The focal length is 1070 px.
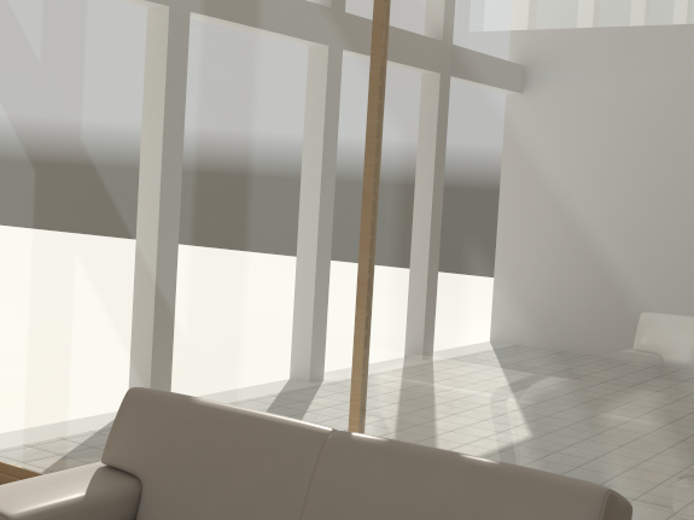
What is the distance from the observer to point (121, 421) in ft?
12.1

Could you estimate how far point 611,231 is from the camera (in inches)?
141

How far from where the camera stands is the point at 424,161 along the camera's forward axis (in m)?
3.98

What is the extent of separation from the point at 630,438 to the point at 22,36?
351 centimetres

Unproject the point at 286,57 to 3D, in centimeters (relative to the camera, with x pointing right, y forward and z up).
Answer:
(-25, 436, 83)

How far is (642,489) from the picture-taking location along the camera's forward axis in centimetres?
354

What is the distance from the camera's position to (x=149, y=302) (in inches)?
190

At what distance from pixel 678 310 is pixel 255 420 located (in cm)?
141

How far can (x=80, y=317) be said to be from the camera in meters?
5.09

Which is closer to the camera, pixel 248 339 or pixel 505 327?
pixel 505 327

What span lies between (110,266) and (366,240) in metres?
1.44

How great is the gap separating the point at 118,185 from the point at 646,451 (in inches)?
104

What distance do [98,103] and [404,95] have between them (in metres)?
1.69

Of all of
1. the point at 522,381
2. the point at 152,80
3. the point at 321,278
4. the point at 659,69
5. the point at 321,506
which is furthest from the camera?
the point at 152,80

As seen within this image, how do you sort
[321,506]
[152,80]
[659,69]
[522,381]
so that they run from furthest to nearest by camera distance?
[152,80] > [522,381] > [659,69] > [321,506]

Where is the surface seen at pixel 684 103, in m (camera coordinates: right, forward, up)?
(1.09, 3.43, 0.50)

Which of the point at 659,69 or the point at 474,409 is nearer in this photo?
the point at 659,69

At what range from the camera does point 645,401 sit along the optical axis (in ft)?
11.6

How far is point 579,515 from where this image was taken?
278cm

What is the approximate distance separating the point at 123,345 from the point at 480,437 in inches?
73.1

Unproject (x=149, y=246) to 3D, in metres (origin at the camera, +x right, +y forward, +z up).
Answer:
(-0.89, 4.82, 0.06)

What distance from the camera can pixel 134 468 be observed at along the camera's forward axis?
3.59 meters

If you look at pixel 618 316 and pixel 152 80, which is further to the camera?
pixel 152 80
